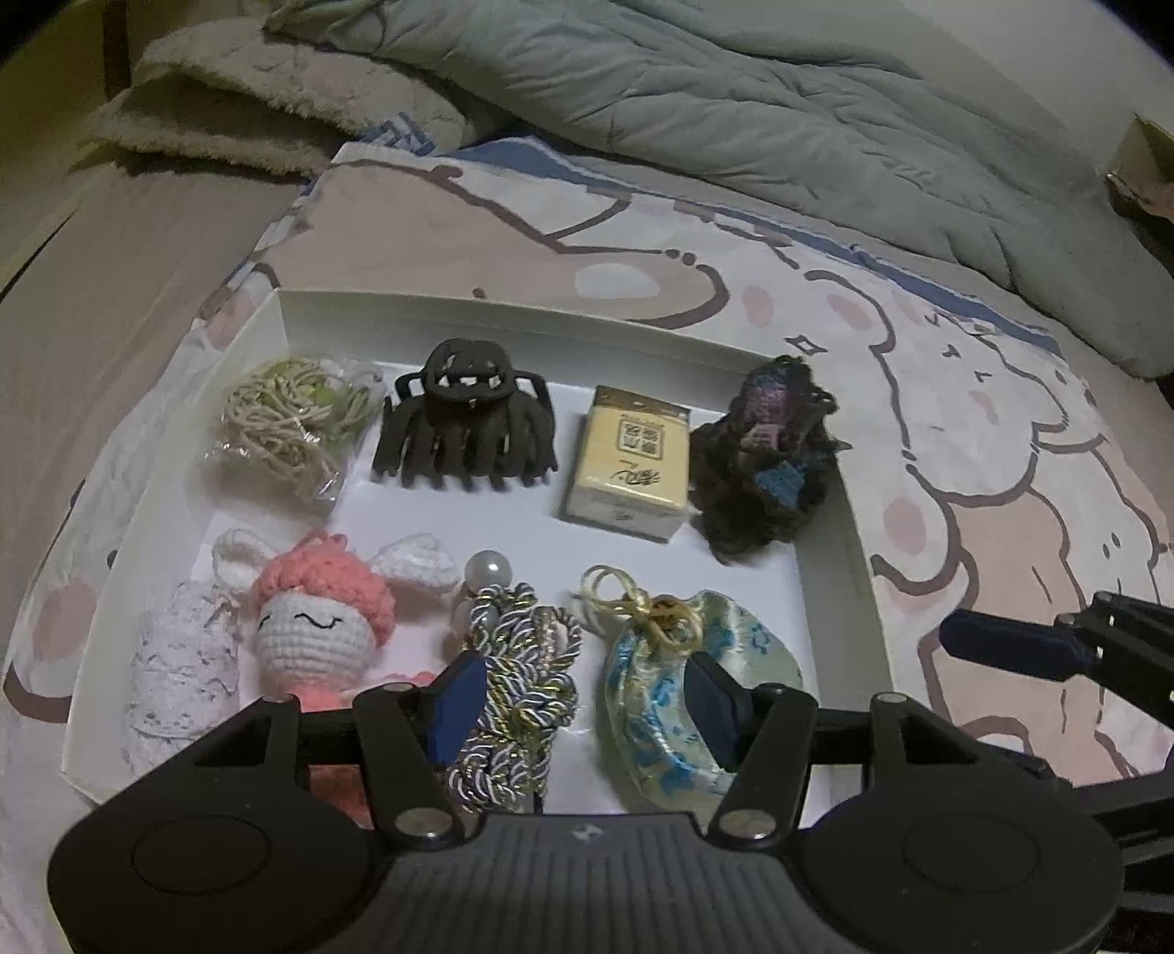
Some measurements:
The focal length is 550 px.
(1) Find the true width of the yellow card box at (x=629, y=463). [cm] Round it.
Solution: 5 cm
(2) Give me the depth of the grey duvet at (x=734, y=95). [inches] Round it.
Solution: 20 in
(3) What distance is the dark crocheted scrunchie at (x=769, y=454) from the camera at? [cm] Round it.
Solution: 25 cm
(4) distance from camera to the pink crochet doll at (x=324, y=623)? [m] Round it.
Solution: 0.16 m
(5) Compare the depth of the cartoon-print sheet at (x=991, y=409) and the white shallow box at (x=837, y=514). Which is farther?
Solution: the cartoon-print sheet
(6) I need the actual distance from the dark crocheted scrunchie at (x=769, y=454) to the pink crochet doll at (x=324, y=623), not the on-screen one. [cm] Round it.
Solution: 20 cm
